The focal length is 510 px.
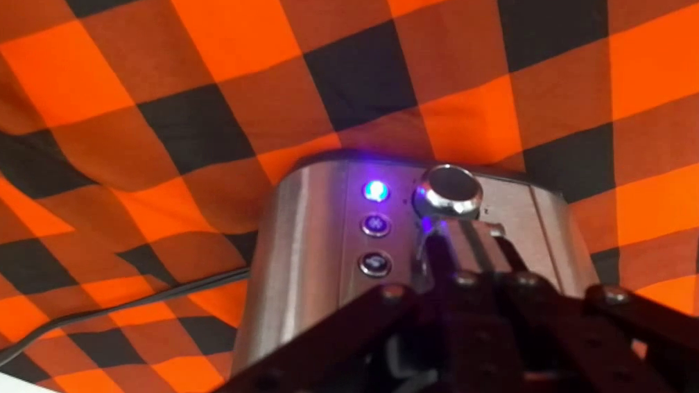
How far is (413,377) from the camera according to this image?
0.124 meters

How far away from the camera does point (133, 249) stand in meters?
0.280

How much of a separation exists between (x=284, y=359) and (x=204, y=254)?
0.196 metres

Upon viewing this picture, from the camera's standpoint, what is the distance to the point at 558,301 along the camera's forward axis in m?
0.119

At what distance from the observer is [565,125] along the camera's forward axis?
22.1cm

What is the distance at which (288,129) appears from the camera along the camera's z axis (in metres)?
0.235

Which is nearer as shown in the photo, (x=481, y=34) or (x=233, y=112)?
(x=481, y=34)

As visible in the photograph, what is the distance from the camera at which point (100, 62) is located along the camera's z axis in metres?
0.221

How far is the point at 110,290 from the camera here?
0.313 meters

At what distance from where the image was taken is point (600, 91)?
0.210m

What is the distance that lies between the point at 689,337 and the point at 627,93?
5.36 inches

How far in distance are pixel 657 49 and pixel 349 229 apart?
5.56 inches

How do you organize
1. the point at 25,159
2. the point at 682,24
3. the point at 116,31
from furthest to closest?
1. the point at 25,159
2. the point at 116,31
3. the point at 682,24

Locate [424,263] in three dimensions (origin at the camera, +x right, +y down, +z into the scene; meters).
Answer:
(0.024, 0.022, 0.164)

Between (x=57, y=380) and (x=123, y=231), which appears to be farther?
(x=57, y=380)

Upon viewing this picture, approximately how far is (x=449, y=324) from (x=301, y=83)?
5.70 inches

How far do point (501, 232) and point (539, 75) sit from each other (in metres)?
0.075

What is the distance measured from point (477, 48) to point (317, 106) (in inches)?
2.84

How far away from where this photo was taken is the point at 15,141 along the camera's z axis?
234 millimetres

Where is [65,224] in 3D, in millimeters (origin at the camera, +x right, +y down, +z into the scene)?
(-154, 16, 284)

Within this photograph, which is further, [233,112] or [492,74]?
[233,112]

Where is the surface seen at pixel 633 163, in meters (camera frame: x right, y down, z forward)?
(0.132, -0.015, 0.231)

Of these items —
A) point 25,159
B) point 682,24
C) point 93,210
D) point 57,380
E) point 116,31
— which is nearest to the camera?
point 682,24
